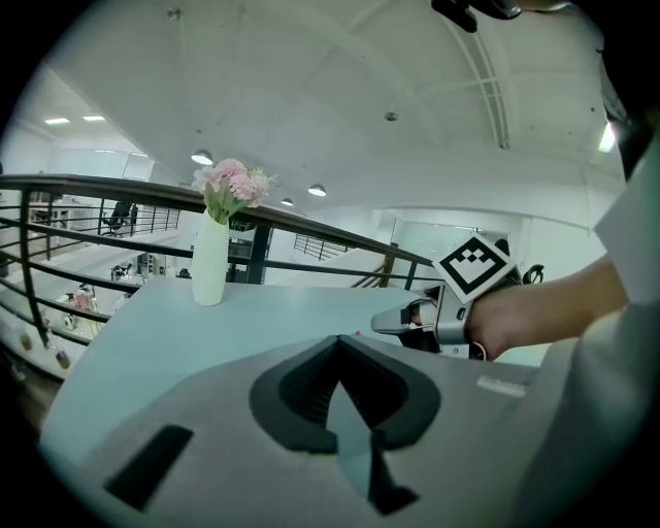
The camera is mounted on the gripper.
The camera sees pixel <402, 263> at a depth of 15.2ft.
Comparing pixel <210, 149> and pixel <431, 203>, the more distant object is pixel <210, 149>.
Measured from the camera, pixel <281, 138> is 11.6ft away.
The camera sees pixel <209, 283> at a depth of 0.9ft.
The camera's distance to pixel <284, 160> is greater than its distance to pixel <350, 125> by 5.6ft.
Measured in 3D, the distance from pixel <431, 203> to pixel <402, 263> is 7.1ft.
